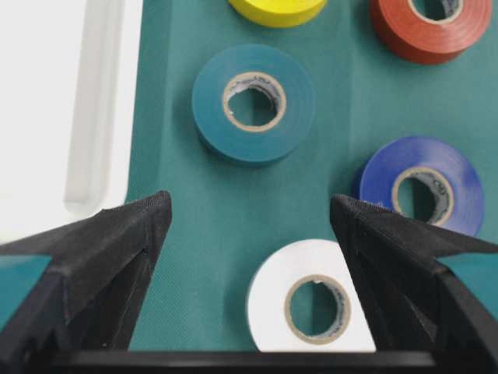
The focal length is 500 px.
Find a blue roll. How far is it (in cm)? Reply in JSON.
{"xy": [241, 68], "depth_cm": 29.1}
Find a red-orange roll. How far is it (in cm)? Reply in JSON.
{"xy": [424, 40], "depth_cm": 30.3}
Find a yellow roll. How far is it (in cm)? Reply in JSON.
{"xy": [272, 13], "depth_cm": 30.0}
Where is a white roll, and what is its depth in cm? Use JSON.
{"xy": [315, 260], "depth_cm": 27.5}
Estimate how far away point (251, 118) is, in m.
0.304
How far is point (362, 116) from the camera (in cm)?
31.0
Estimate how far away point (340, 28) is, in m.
0.320
